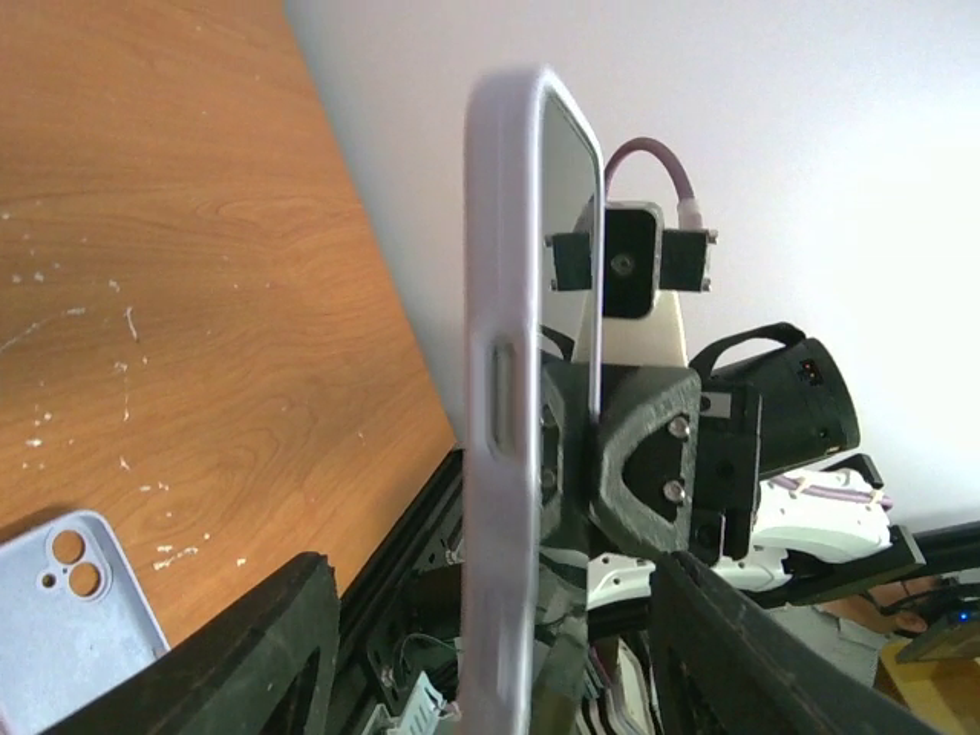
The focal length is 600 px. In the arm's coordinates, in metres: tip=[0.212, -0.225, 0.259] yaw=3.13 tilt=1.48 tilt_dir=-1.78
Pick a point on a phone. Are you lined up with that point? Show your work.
Phone: at (536, 195)
Going straight down, the gripper lands at: (493, 588)
Offset right in the image ≈ -0.045 m, ignoring height (the point only appears right of the landing spot because of the viewpoint)
Offset up in the image ≈ 0.031 m
Image right, in the arm's axes = (cos(yaw), sin(yaw)) = (cos(3.13), sin(3.13)) = (-1.000, 0.012)
Image up, in the arm's axes = (-sin(yaw), cos(yaw)) = (-0.012, -1.000)
Move = offset right * image right + offset up * image up = -0.045 * (-1.000, 0.012) + 0.031 * (-0.012, -1.000) = (0.045, -0.032) m
New position = tip + move = (0.212, -0.225) + (0.045, -0.032) = (0.257, -0.257) m
Distance to move = sqrt(0.045^2 + (-0.032)^2) = 0.055 m
Lined up (within 0.02 m)? 0.055 >= 0.02, so no
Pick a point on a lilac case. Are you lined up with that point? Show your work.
Lilac case: at (72, 646)
Going straight down, the gripper lands at: (493, 588)
Offset right in the image ≈ 0.081 m, ignoring height (the point only appears left of the landing spot because of the viewpoint)
Offset up in the image ≈ 0.081 m, ignoring height (the point only appears below the landing spot because of the viewpoint)
Image right, in the arm's axes = (cos(yaw), sin(yaw)) = (cos(3.13), sin(3.13)) = (-1.000, 0.012)
Image up, in the arm's axes = (-sin(yaw), cos(yaw)) = (-0.012, -1.000)
Move = offset right * image right + offset up * image up = 0.081 * (-1.000, 0.012) + 0.081 * (-0.012, -1.000) = (-0.082, -0.080) m
New position = tip + move = (0.212, -0.225) + (-0.082, -0.080) = (0.130, -0.305) m
Distance to move = sqrt((-0.082)^2 + (-0.080)^2) = 0.115 m
Lined up (within 0.02 m)? 0.115 >= 0.02, so no
